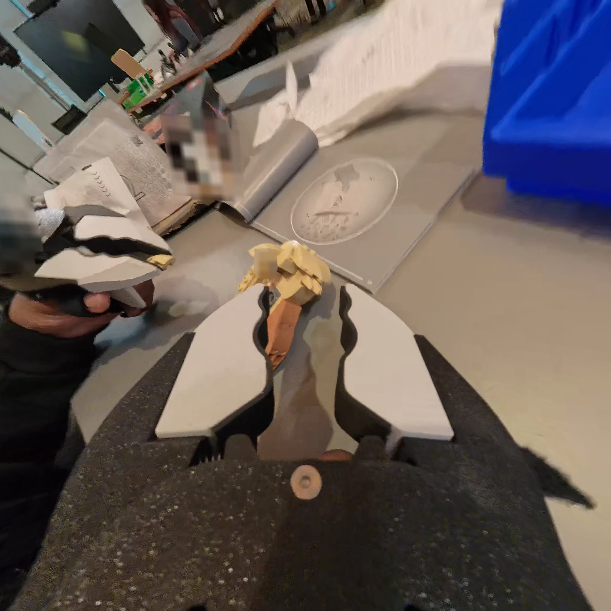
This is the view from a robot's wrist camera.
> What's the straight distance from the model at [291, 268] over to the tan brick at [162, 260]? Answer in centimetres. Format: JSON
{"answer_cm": 10.4}
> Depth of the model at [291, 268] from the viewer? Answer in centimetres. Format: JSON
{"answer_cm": 16.8}
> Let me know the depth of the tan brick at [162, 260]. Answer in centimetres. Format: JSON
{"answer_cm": 19.5}
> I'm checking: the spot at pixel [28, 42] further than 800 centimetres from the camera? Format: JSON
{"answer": false}
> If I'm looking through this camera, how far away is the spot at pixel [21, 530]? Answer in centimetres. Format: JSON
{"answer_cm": 19.0}
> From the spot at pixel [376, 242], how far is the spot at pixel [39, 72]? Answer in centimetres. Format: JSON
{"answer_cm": 693.6}
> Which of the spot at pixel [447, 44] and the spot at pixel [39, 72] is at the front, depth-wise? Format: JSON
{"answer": "spot at pixel [447, 44]"}
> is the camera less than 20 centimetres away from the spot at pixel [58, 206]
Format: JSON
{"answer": false}
